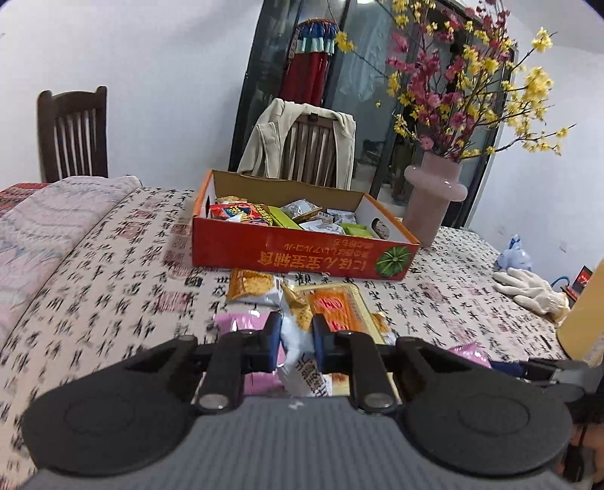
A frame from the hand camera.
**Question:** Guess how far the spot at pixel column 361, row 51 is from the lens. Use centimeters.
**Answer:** About 189.4 cm.

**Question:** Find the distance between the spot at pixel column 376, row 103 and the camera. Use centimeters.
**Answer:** 217.3 cm, roughly.

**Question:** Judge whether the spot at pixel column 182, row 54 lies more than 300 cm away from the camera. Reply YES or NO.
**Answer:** NO

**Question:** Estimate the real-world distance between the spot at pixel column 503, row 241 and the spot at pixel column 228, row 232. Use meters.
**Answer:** Around 2.913 m, point to point.

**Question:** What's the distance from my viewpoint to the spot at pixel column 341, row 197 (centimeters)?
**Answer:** Around 57.6 cm.

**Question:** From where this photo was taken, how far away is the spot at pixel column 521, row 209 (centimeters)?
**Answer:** About 206.5 cm from the camera.

